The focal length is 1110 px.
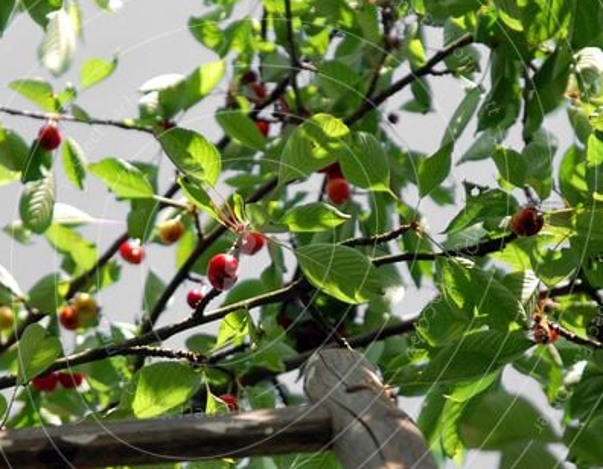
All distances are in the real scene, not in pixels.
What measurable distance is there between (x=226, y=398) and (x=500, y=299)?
78 centimetres

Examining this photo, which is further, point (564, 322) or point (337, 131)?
point (564, 322)

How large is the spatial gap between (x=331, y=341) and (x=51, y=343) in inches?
47.1

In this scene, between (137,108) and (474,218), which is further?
(137,108)

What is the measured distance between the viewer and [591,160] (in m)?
2.31

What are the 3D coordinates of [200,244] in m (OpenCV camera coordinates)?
(-0.25, 0.02, 2.69)

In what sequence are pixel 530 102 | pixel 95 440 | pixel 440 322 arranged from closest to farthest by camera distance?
pixel 95 440, pixel 440 322, pixel 530 102

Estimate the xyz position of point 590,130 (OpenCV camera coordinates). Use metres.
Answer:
(0.61, -0.22, 2.41)

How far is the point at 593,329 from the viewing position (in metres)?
2.66

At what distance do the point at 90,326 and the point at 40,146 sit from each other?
23.1 inches

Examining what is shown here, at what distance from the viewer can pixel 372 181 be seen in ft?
7.15

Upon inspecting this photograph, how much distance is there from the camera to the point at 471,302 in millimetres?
2088

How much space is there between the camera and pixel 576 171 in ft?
7.50

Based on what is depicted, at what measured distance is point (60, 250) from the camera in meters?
3.12

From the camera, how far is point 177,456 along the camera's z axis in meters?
1.61

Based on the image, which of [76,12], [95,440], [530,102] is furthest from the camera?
[76,12]

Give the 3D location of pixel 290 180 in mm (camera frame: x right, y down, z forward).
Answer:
(-28, -126, 2616)

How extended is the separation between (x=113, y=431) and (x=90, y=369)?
1.23m

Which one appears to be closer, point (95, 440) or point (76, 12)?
point (95, 440)

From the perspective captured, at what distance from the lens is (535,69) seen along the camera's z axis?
9.57 ft

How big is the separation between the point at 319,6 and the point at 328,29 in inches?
27.2

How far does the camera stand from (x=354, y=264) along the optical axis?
2.00 meters

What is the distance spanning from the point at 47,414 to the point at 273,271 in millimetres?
724
